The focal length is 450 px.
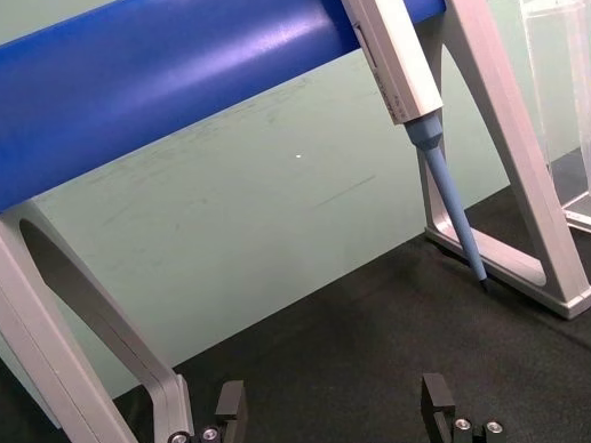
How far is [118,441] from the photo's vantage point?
238 mm

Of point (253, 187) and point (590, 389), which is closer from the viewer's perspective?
point (590, 389)

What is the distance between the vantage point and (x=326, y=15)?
243 mm

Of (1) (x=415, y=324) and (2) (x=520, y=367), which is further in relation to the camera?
(1) (x=415, y=324)

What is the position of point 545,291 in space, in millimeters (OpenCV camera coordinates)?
(174, 49, 304)

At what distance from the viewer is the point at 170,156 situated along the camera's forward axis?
2.163 ft

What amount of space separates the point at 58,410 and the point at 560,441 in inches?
10.10

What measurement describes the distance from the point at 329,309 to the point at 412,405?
13.7 centimetres

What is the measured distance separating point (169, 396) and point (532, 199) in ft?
1.039

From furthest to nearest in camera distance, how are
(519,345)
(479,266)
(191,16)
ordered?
(519,345) → (479,266) → (191,16)

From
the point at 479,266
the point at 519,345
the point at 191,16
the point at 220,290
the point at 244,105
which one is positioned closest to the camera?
the point at 191,16

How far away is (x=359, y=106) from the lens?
2.364 feet

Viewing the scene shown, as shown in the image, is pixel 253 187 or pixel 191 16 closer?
pixel 191 16

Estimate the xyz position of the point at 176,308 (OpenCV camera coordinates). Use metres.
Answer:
(-0.193, 0.142, 0.742)

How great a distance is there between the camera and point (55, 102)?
225mm

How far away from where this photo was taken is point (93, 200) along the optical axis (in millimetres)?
649

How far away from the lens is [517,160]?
0.269 metres

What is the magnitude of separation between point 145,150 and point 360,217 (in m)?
0.371

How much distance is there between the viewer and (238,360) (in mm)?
400

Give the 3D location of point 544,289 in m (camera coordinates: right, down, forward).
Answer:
(0.173, 0.047, 0.305)

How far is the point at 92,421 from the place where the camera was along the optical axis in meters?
0.234

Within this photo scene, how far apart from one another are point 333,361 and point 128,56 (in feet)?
0.829

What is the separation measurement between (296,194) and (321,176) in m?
0.052
